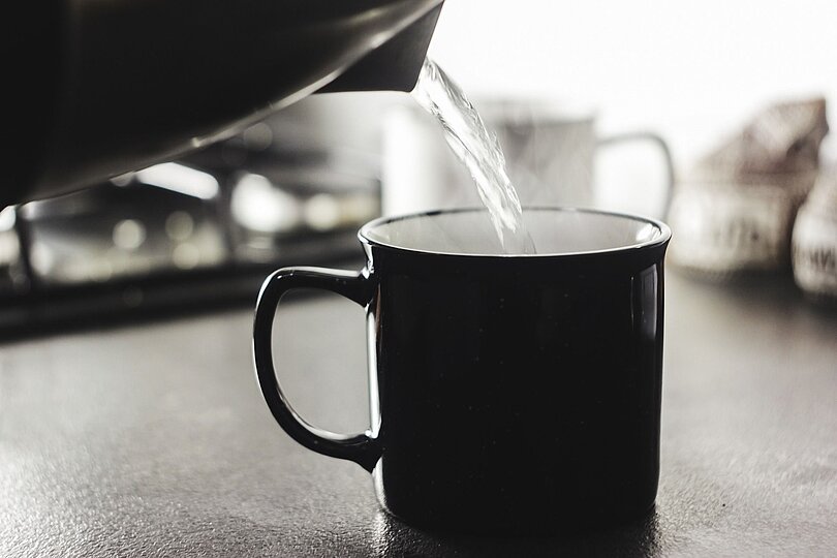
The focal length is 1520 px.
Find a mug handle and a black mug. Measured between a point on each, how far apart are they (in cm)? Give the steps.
Mug handle: at (268, 373), depth ≈ 43.4 cm
Black mug: at (501, 369), depth ≈ 40.7 cm
Gap in the image plane ≈ 6.5 cm
Depth gap = 43.4 - 40.7 = 2.7 cm
Total distance = sqrt(gap in the image plane^2 + depth gap^2) = sqrt(6.5^2 + 2.7^2) = 7.0 cm
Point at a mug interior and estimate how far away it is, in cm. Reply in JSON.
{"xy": [536, 223], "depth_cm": 47.0}
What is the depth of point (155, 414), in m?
0.540
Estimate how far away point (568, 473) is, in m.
0.411
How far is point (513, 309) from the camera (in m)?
0.404
